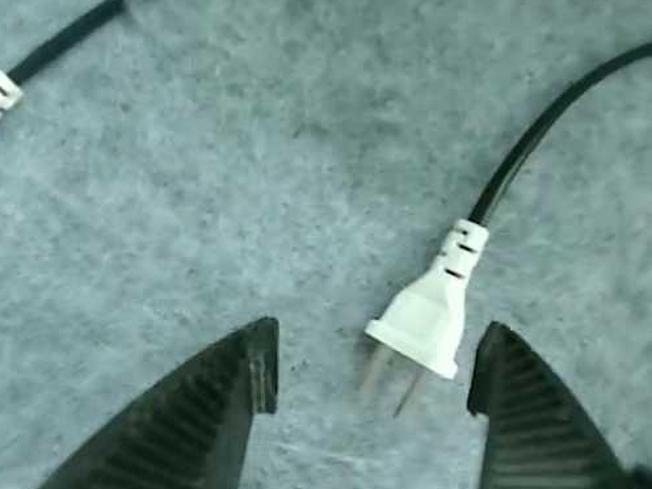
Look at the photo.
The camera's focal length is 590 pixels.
By my estimate, the spot at pixel (348, 249) is 6.3 inches from the camera.
Seen from the camera, the white two-prong plug located at (420, 320) lies at a depth of 5.8 inches.
The depth of the spot at pixel (88, 365) is 6.2 inches.
The vector from the white two-prong plug located at (420, 320) to the spot at pixel (268, 11) has a length of 3.5 inches.
The camera sees the spot at pixel (356, 123) at a depth of 6.2 inches.
